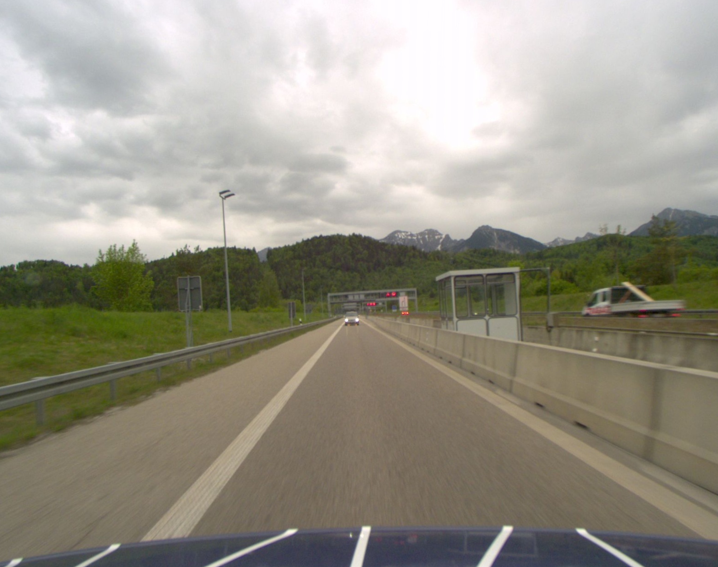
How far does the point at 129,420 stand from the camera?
6917 millimetres

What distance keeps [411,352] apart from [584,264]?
52491 mm

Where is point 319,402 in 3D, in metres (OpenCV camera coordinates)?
(-0.74, 2.26, 7.79)

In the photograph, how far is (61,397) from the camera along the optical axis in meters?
6.45

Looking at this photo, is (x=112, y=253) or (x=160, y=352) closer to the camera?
(x=160, y=352)

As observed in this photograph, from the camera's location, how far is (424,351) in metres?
16.2

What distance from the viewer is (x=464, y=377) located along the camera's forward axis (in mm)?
9936

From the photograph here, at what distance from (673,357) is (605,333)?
306 cm

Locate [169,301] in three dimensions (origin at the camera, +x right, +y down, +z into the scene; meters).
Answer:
(-18.56, 1.85, 41.47)

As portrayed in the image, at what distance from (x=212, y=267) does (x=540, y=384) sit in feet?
134

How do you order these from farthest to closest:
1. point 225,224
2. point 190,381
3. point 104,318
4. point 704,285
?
point 704,285
point 225,224
point 104,318
point 190,381

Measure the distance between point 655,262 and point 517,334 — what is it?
4140 cm

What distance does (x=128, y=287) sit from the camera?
35.8m

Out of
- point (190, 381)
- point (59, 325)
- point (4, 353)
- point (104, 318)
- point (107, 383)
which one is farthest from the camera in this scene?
point (104, 318)

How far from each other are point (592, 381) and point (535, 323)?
1236 centimetres

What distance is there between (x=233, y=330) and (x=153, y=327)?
26.0 feet

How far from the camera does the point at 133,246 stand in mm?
35657

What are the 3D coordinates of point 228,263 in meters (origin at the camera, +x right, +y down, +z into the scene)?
(-9.57, -1.39, 31.40)

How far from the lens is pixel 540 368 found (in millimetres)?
6275

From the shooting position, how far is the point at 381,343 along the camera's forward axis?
2145cm

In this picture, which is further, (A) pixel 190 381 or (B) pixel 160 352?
(B) pixel 160 352

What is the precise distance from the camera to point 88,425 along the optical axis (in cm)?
671
